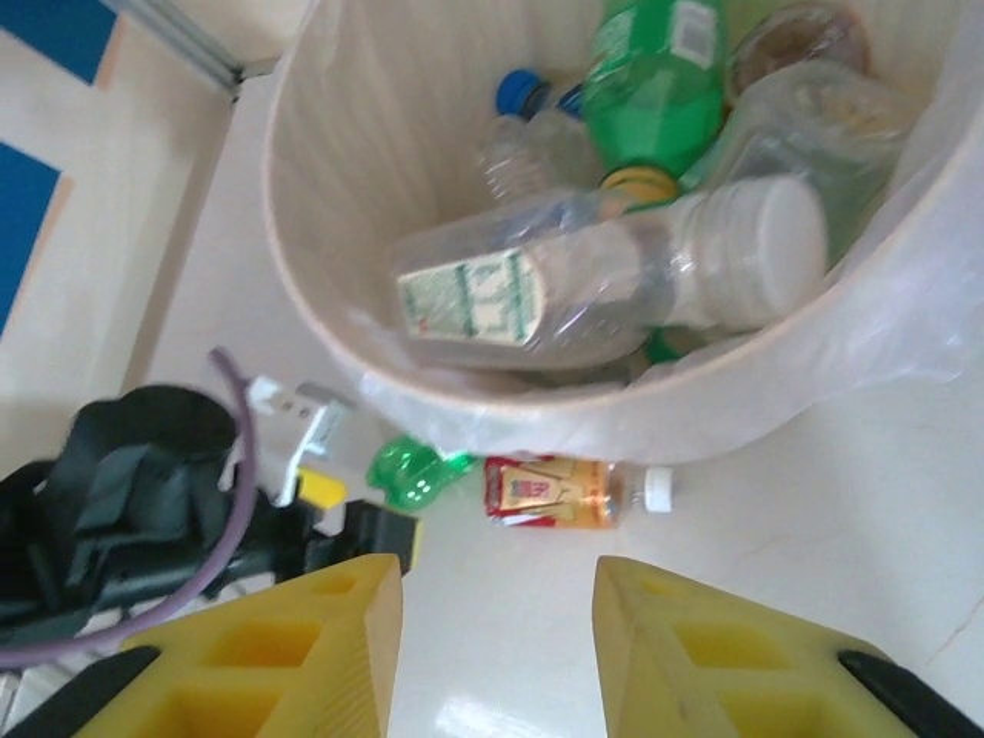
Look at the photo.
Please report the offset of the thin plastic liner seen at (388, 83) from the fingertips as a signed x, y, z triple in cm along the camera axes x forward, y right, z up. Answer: (21.3, -5.3, 17.9)
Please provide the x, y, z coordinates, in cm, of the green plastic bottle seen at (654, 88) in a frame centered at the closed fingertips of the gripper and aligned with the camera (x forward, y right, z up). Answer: (14.4, 6.4, 14.5)
